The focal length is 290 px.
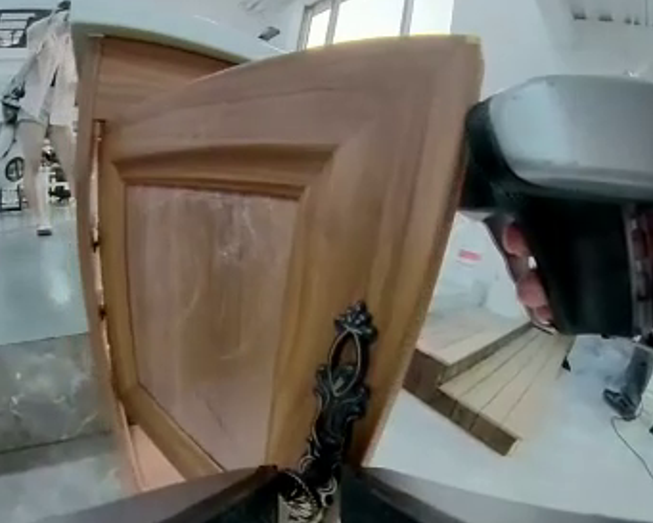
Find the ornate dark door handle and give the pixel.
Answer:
(336, 401)

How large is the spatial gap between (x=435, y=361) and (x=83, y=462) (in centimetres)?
115.4

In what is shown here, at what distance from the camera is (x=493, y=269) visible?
2095mm

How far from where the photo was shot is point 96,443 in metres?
0.504

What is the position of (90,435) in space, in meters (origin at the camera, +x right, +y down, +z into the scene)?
(-0.615, 0.423, 0.519)

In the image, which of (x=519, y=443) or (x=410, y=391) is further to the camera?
(x=410, y=391)

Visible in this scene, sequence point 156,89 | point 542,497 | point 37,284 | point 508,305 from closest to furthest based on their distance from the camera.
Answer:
1. point 156,89
2. point 542,497
3. point 37,284
4. point 508,305

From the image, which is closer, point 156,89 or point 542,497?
point 156,89

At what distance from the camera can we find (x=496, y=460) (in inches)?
29.73

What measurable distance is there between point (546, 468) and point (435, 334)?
27.48 inches

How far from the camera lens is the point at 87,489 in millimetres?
382

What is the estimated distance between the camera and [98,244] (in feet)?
0.731

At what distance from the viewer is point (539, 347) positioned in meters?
1.700

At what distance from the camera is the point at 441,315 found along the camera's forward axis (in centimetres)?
152.7

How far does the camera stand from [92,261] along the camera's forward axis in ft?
0.718

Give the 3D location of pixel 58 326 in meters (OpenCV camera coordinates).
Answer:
(-0.663, 0.127, 0.538)

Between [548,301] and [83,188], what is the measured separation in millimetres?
323

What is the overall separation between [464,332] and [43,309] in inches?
66.25
